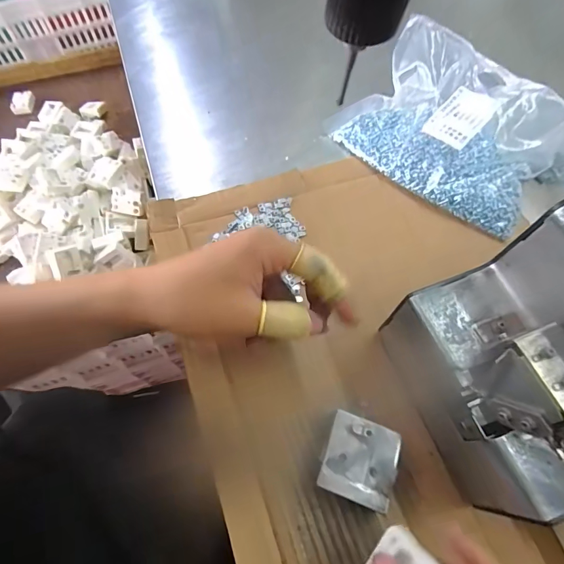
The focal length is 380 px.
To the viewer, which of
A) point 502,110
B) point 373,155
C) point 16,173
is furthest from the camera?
point 16,173

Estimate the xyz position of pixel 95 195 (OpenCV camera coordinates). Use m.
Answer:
(-0.232, -0.108, 0.450)

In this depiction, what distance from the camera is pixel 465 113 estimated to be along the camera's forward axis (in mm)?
337

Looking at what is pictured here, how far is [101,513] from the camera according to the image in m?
0.32

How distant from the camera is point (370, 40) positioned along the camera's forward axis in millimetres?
161

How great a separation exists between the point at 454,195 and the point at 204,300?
0.818 feet

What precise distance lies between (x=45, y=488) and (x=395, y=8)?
1.361 feet

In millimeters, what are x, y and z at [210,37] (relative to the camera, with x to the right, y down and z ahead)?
(-93, -317, 475)

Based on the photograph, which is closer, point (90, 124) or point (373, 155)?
point (373, 155)

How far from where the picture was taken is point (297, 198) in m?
0.36

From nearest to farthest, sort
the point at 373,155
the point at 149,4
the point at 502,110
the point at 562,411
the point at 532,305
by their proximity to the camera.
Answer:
1. the point at 562,411
2. the point at 532,305
3. the point at 502,110
4. the point at 373,155
5. the point at 149,4

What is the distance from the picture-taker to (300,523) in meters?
0.25

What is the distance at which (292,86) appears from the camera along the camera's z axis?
43.6cm

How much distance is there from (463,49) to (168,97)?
0.31 metres

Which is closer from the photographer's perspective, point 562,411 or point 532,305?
point 562,411

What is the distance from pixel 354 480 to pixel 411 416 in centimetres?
7.0

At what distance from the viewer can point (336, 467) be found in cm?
24.6

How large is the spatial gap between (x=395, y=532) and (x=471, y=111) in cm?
32.5

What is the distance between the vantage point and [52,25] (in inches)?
31.21

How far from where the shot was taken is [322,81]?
43.3 cm

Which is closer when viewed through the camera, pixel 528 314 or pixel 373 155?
pixel 528 314

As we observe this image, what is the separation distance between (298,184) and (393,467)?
0.813 feet

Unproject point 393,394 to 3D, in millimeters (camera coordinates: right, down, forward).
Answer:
(83, 84, 292)
